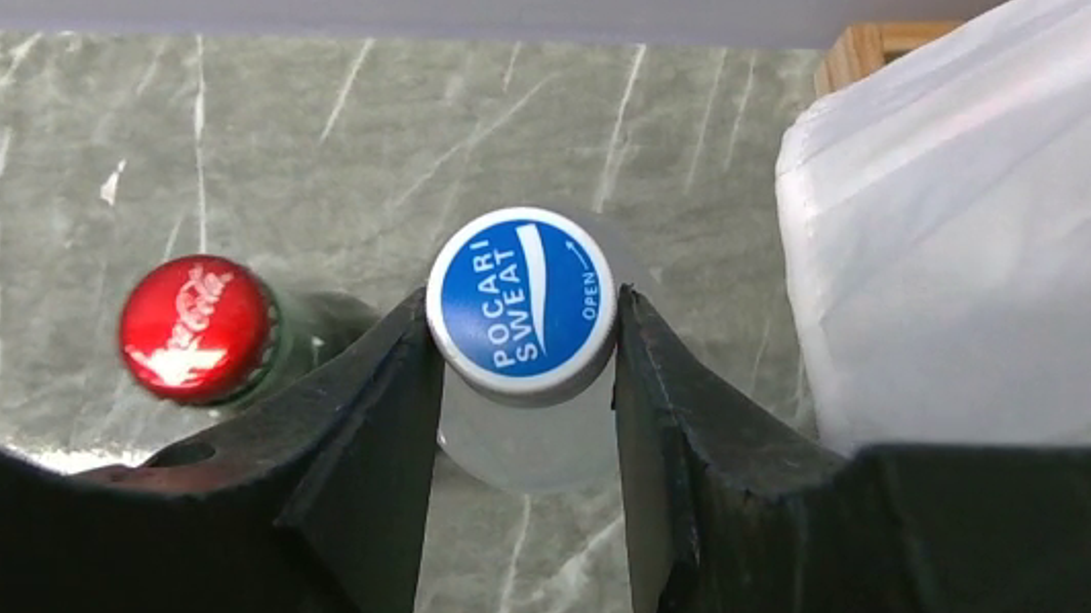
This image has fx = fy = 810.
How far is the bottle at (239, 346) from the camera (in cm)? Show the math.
Actual size ≈ 2.4 cm
Edges: (221, 405), (260, 280)
Apparent size = √((260 - 221)² + (405 - 280)²) = 131 px
Depth = focal length · actual size / apparent size = 810 · 2.4 / 131 = 14.8 cm
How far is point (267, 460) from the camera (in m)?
0.073
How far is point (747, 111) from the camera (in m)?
0.439
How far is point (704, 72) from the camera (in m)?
0.446
